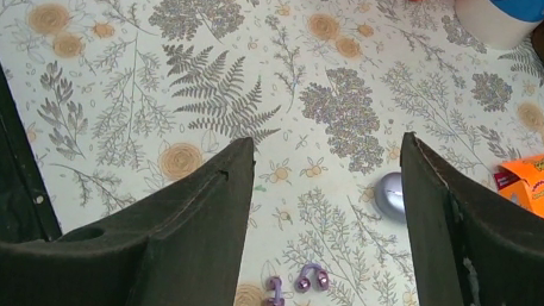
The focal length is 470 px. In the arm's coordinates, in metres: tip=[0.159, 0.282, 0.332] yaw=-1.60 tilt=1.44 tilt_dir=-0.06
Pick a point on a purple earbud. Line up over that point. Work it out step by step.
Purple earbud: pixel (302, 285)
Where the gripper would land: (243, 297)
Gap right in the image ≈ 0.052 m
Gap up in the image ≈ 0.012 m
Image right, in the arm's axes = (cos(yaw), sin(yaw)) = (cos(-1.60), sin(-1.60)) = (-0.029, -1.000)
Image up, in the arm's axes = (-sin(yaw), cos(yaw)) = (1.000, -0.029)
Move = gap right · image right + gap up · image up = 0.052 · (-0.029, -1.000) + 0.012 · (1.000, -0.029) = (0.010, -0.052) m
Target = tip + move = (0.159, 0.282) + (0.010, -0.052) = (0.169, 0.230) m
Length of the move = √(0.010² + (-0.052)²) = 0.053 m
Lined up already (within 0.02 m)? 0.053 ≥ 0.02, so no
